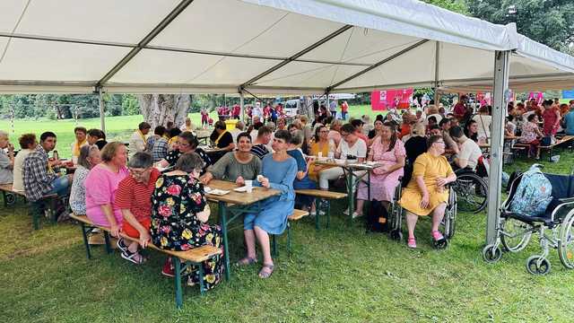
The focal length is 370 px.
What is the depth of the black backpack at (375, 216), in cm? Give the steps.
Edge pixels: (377, 200), (377, 232)
Physical size ≈ 37.6 cm
Size in the image = 232 − 200 = 32 px
Depth = focal length × physical size / size in the image = 370 × 37.6 / 32 = 434.8 cm
